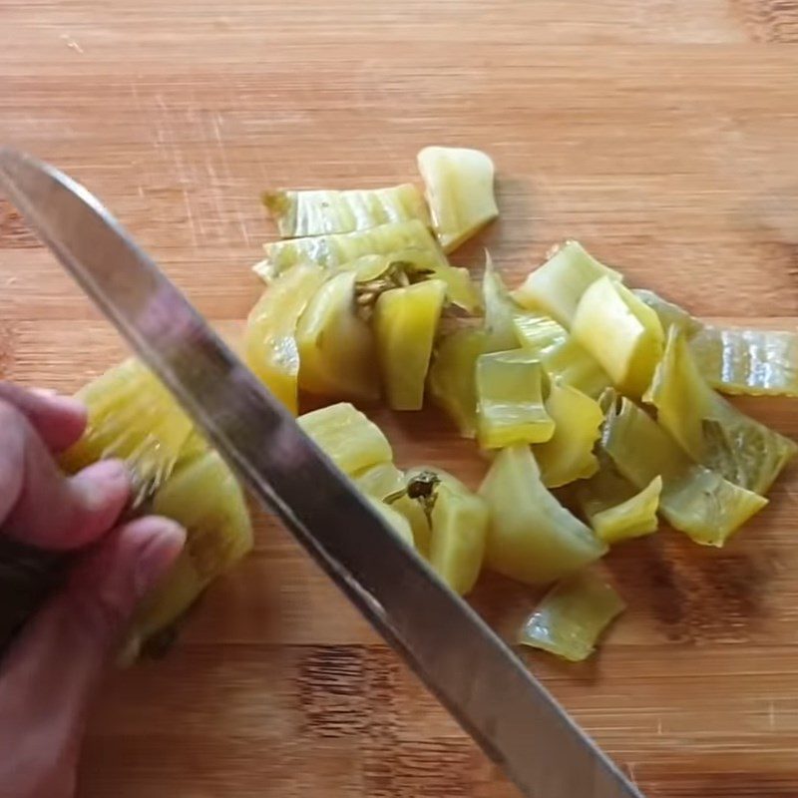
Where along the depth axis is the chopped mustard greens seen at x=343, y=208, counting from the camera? 0.463 meters
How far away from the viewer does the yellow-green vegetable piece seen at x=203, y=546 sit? 0.422 meters
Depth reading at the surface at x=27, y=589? 0.409 meters
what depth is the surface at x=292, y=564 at 0.426 meters
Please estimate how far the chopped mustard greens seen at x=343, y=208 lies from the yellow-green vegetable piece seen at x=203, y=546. 0.087 meters
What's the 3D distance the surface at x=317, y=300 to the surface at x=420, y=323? 0.022 meters
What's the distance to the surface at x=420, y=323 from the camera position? 0.439 meters
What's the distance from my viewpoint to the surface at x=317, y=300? 0.441 meters
